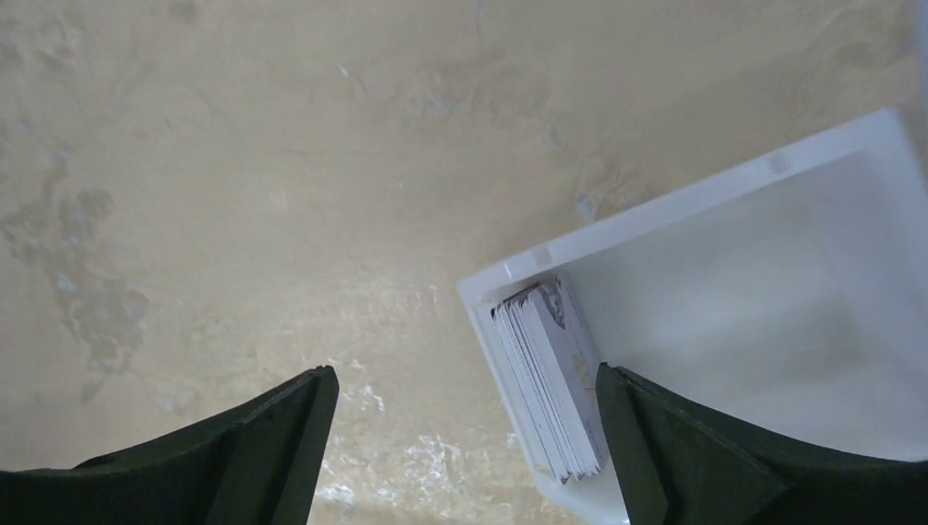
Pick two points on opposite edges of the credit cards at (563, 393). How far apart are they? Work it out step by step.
Physical span ≈ 8.9 cm
Edge pixels: (528, 288), (591, 474)
Apparent span = √((591 - 528)² + (474 - 288)²) = 196 px
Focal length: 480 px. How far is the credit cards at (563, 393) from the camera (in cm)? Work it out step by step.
Depth = focal length · physical span / apparent span = 480 · 8.9 / 196 = 21.8 cm
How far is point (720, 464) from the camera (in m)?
0.07
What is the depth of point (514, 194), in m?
0.27
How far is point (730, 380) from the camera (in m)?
0.24
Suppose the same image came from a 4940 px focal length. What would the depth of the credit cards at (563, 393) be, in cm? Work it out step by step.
Depth = focal length · physical span / apparent span = 4940 · 8.9 / 196 = 224.3 cm
